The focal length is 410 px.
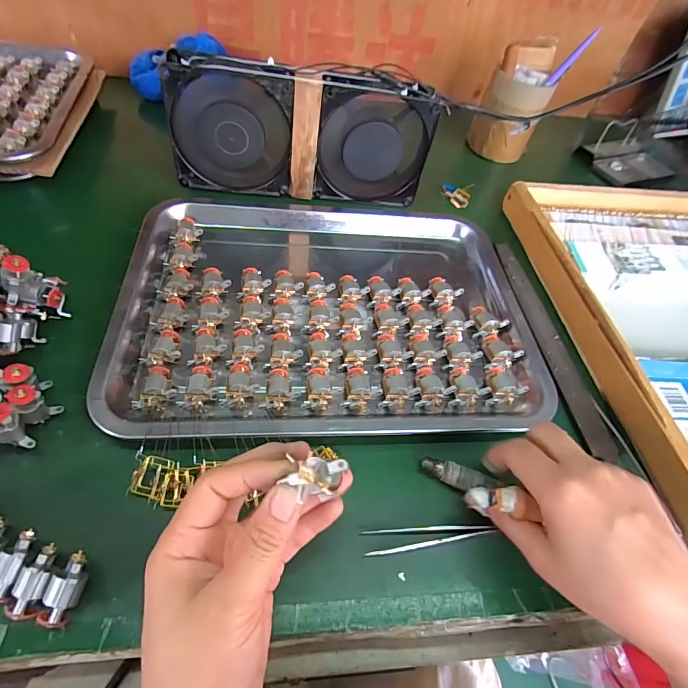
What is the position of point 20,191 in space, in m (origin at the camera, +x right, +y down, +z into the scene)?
(-0.348, -0.163, 0.438)

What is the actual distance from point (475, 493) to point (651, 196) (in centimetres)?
49.4

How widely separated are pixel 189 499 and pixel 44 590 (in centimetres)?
10.2

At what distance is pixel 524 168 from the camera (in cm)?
67.4

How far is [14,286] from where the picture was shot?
28.9 cm

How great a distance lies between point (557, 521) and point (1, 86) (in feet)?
2.169

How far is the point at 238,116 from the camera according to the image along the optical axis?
1.320 ft

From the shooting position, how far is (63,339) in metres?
0.332

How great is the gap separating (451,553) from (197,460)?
17.3 centimetres

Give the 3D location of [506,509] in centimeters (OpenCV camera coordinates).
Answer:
(9.3, 9.5, 23.5)

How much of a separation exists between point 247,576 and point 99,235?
1.557 ft

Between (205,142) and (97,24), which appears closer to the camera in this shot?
(205,142)

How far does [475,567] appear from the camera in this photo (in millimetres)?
258

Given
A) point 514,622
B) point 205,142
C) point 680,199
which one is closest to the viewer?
point 514,622

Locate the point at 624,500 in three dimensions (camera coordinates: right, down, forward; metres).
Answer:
(0.145, 0.081, 0.212)

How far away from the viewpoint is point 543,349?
37.2 cm

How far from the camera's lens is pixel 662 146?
70.8 centimetres

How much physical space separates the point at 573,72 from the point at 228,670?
33.34 inches

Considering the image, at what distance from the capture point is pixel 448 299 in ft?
1.253

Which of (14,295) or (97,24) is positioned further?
(97,24)

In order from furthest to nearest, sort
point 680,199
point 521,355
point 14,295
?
1. point 680,199
2. point 521,355
3. point 14,295

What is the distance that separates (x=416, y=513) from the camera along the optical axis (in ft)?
0.901
